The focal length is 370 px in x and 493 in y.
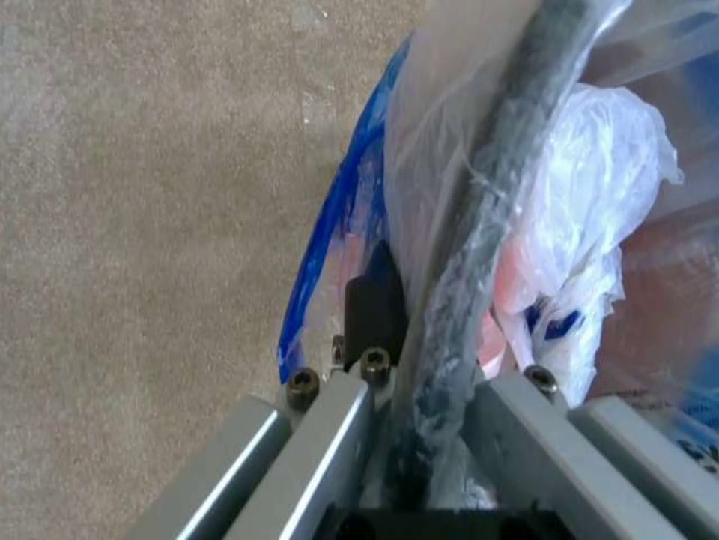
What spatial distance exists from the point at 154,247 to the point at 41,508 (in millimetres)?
213

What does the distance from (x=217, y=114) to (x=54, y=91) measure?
0.149 metres

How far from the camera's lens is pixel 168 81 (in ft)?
1.259

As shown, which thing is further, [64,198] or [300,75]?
[300,75]

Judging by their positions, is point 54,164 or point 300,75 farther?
point 300,75

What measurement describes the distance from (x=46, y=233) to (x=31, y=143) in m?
0.065

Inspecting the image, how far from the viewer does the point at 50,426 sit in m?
0.352

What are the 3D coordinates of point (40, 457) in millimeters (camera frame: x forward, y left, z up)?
(350, 307, -136)

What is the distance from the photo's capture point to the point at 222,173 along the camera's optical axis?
40.3 cm

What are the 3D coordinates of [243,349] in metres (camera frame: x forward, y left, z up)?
(0.412, 0.130, -0.067)

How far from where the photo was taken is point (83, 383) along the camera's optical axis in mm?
361

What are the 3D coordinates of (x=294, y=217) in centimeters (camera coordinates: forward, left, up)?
(42.9, 7.5, 4.5)

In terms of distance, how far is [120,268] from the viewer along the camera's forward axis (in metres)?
0.371

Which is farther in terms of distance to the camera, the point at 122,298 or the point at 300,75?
the point at 300,75

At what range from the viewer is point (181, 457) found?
390 mm

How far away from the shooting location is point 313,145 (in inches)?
17.16

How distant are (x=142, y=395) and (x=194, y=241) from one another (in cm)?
13.1

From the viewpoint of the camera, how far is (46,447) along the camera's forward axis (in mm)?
351

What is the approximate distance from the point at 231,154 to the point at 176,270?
0.111 m

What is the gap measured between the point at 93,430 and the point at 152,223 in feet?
0.544

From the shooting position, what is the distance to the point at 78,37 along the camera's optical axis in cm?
35.8
